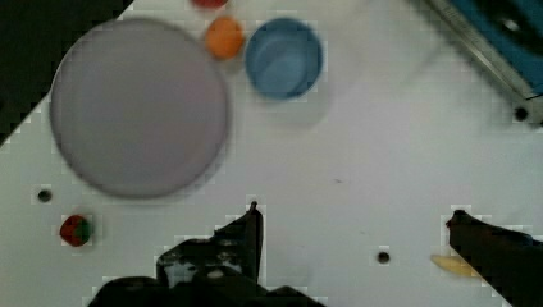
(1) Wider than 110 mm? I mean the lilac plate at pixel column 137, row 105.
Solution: yes
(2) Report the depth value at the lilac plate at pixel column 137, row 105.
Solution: Maybe 533 mm.
